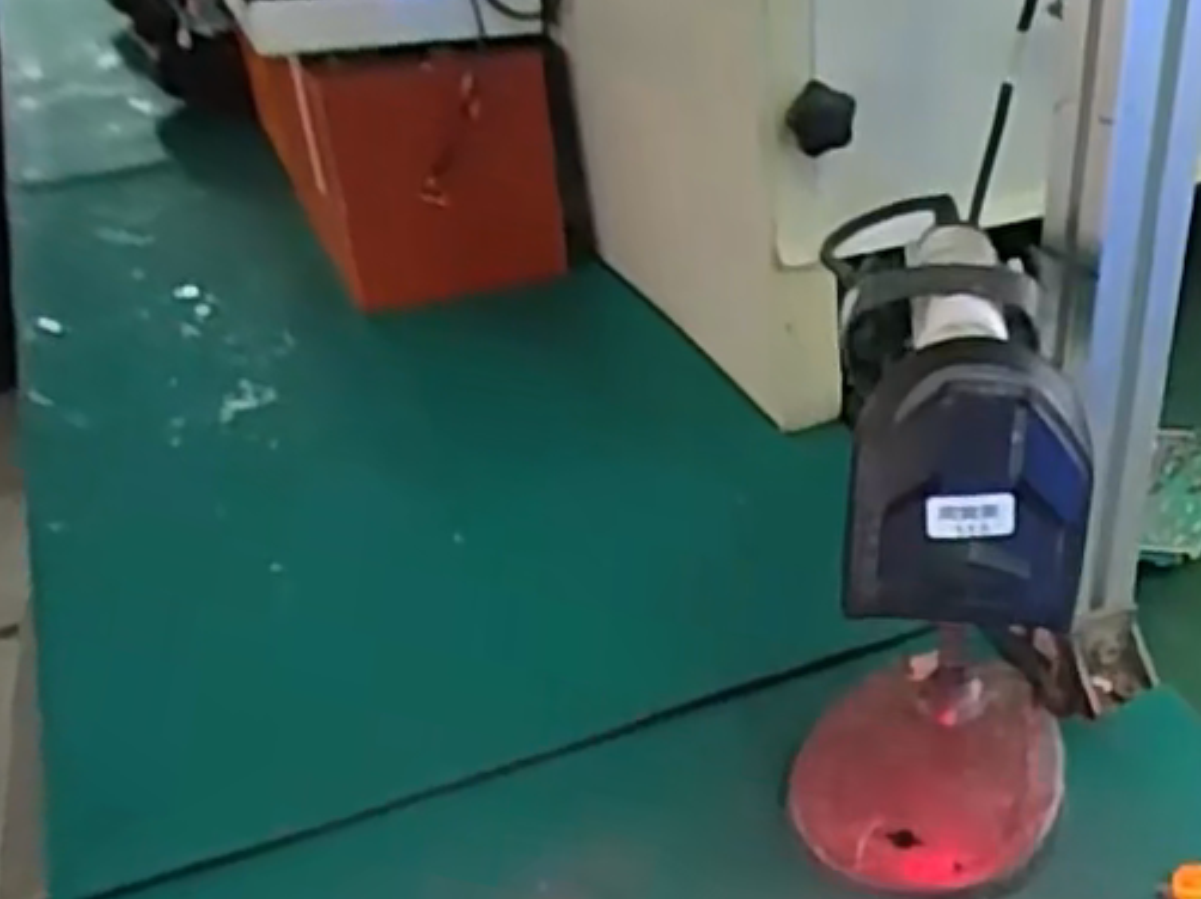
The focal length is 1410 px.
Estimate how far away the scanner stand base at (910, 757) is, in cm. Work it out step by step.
Endpoints: (788, 776), (1066, 776)
Real size ≈ 11.3 cm
Size in the image = 1066 − 788 = 278 px
Depth = focal length × real size ÷ size in the image = 1410 × 11.3 ÷ 278 = 57.3 cm
